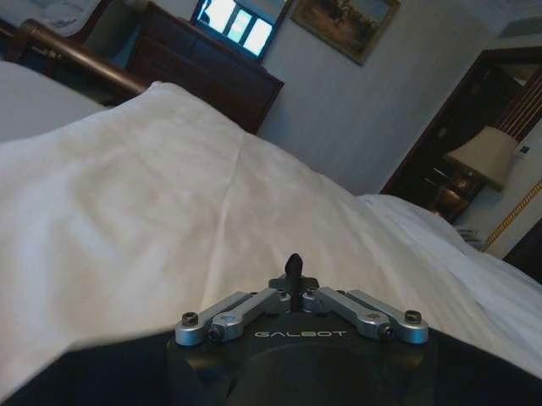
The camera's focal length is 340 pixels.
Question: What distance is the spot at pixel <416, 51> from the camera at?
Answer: 3.18m

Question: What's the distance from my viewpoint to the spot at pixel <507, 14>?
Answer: 3.10m

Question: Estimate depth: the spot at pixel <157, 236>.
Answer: 0.38m

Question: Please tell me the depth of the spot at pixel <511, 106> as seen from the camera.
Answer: 2.52m

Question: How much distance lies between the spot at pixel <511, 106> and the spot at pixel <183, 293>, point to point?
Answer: 3.03m

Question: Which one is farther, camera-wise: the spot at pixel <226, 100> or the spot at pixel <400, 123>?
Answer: The spot at pixel <400, 123>

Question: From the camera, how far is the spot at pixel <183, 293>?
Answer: 0.32m

